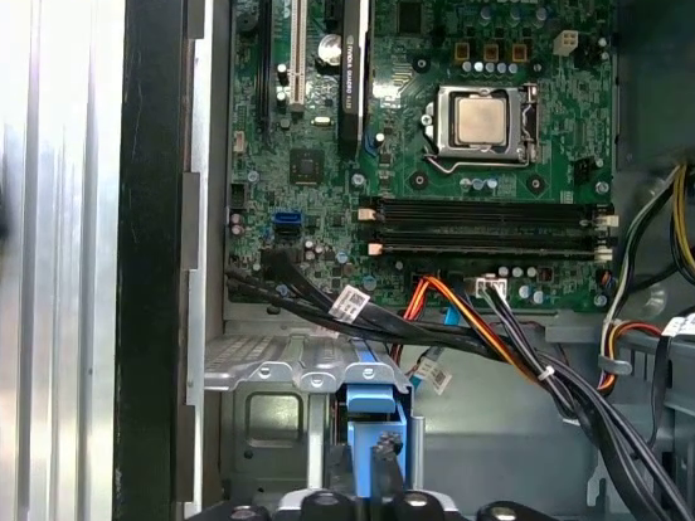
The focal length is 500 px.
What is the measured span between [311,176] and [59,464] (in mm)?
252

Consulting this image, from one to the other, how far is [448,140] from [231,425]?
0.231 m

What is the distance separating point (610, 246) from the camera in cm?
30.6

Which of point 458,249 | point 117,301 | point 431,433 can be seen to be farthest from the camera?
point 431,433

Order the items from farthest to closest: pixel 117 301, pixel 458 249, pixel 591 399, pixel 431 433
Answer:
1. pixel 431 433
2. pixel 458 249
3. pixel 591 399
4. pixel 117 301

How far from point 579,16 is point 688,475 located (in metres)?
0.299

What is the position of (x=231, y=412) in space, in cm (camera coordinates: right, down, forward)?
(-7.6, 9.9, 32.1)

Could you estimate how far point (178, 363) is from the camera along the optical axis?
0.156 metres

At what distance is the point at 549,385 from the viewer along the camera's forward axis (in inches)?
10.22

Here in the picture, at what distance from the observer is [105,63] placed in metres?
0.326

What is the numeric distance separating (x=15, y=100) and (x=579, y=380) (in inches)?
15.27

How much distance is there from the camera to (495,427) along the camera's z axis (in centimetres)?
33.5

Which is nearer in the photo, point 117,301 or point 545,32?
point 117,301

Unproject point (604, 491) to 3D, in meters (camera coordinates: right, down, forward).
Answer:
(0.145, 0.130, 0.280)

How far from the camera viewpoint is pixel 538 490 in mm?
335

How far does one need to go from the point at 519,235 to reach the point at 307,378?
196 mm

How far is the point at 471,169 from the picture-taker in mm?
319

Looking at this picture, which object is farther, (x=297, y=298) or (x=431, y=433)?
(x=431, y=433)

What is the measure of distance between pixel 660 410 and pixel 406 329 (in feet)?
0.448

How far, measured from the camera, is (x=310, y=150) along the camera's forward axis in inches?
12.36

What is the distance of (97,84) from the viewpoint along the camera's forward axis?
1.068 ft

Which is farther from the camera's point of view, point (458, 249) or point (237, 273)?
point (458, 249)

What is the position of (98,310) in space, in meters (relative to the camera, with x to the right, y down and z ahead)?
(-0.164, 0.033, 0.322)
